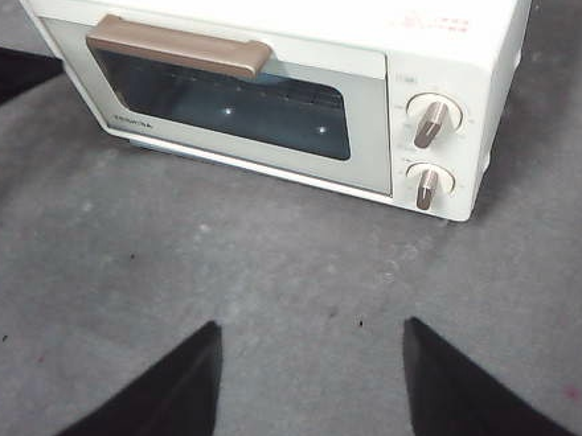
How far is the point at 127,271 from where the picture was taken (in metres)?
0.54

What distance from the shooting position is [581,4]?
0.63m

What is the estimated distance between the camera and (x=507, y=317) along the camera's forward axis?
1.525 feet

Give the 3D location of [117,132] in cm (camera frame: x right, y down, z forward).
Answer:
(-17.1, -8.4, 59.1)

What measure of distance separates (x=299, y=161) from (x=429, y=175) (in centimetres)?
12.2

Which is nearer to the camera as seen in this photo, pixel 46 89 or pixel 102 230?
pixel 102 230

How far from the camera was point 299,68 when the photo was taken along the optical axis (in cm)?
40.1

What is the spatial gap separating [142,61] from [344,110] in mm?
176

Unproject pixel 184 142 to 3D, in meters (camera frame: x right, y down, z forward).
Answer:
(-0.100, -0.071, 0.559)

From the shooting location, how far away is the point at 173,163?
0.60 metres

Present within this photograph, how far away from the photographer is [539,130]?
1.816ft

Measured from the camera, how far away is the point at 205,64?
393mm

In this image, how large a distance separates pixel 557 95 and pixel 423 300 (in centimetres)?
25.7

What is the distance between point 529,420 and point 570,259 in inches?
17.59

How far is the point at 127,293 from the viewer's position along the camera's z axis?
52.5 centimetres

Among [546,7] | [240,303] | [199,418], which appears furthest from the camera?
[546,7]

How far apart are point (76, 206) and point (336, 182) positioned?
0.843 ft

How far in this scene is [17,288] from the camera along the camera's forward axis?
0.54 m

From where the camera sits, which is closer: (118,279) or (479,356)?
(479,356)

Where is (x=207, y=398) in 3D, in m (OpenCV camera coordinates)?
(-0.015, 0.033, 0.110)

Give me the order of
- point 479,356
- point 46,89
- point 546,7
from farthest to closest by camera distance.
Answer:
point 46,89 → point 546,7 → point 479,356

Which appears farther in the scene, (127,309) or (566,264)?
(127,309)

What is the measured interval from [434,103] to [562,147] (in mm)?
229
